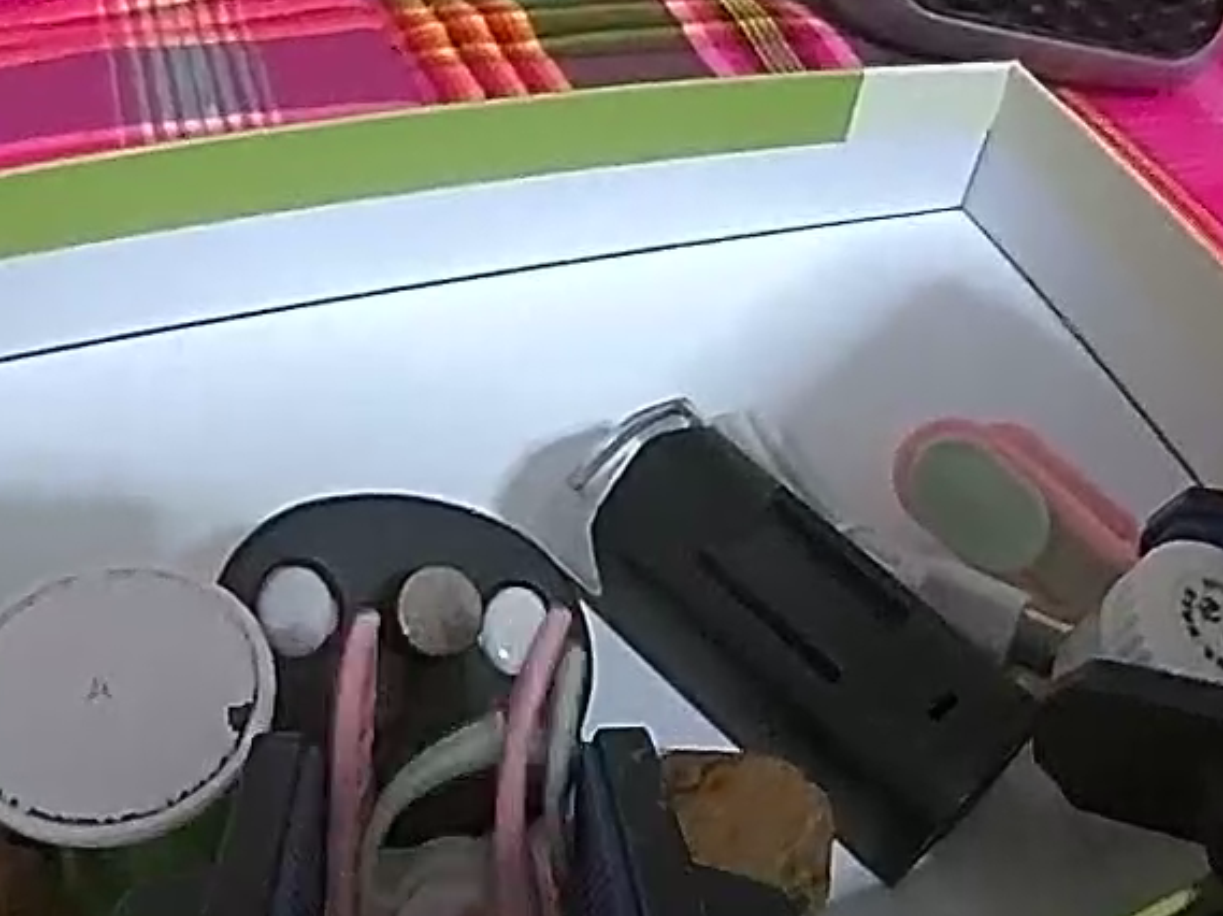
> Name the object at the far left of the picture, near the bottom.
A round white lid
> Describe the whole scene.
A shallow box with a white interior and a green strip along its back wall holds a mix of small items. Among them are a round white lid, a black rectangular object and a pink and green item, with dark gripper parts reaching in from the bottom. Brightly coloured plaid fabric lies outside the box.
> What's the distance to the object at pixel (424, 579) from the camera position (centimetres)? Number only.
14.5
> For my lab report, what is the width of the object at pixel (789, 622) (centimetres)? Number only.
2.8
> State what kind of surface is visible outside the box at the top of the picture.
Bright pink plaid cloth
